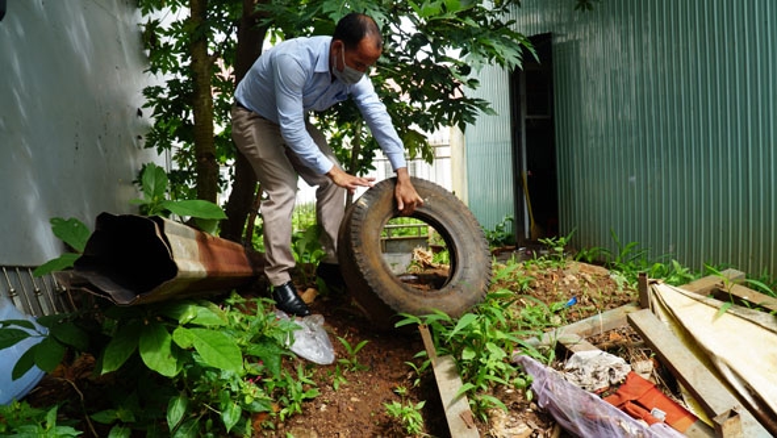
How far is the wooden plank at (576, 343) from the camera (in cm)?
289.1
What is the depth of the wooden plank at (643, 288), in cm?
320.3
